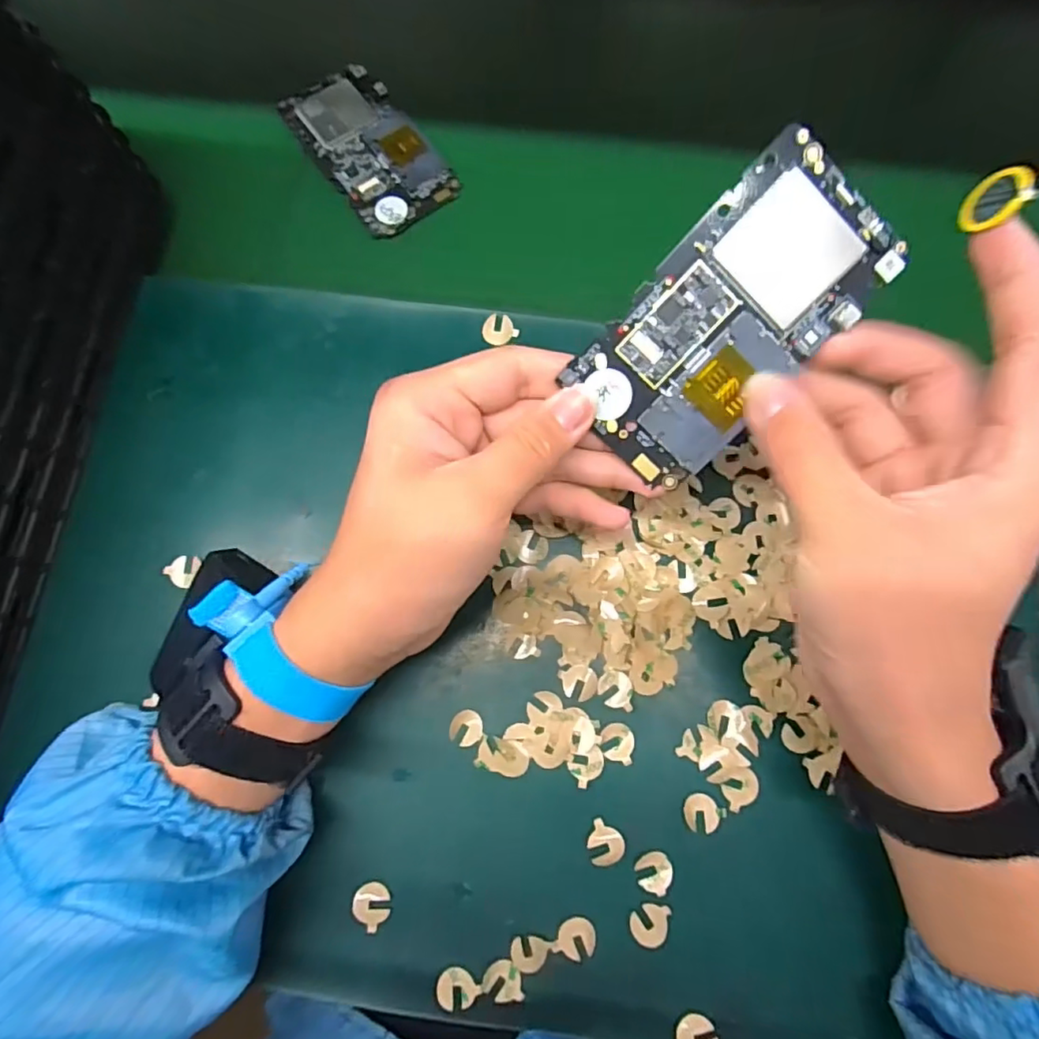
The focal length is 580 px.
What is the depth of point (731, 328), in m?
0.219
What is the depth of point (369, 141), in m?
0.372
